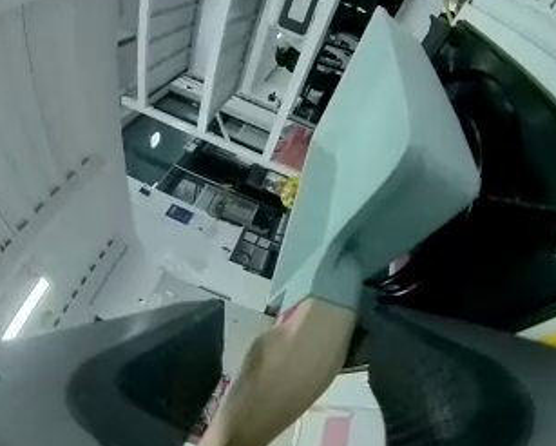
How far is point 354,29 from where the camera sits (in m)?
1.43

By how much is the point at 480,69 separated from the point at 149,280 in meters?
4.80

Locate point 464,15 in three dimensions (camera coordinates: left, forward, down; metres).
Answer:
(-0.147, 0.148, -0.158)

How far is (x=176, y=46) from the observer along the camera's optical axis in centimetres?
149.5

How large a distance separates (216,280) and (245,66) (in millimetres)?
3362

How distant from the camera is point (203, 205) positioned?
18.593ft

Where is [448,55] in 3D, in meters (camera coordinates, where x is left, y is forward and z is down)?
(-0.126, 0.155, -0.120)

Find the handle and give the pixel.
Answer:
[279,385]

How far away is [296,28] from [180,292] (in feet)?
12.77

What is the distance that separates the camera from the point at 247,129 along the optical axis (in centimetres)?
632.8

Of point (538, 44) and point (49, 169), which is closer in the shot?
point (538, 44)

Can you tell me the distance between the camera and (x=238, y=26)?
119.8cm

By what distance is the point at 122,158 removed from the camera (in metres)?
3.03

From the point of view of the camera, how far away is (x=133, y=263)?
4.38m

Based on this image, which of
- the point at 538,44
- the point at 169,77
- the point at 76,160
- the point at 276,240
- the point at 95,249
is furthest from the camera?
the point at 276,240

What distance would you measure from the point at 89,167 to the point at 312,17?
2932mm

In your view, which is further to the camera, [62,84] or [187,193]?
[187,193]

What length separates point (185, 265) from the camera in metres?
4.59
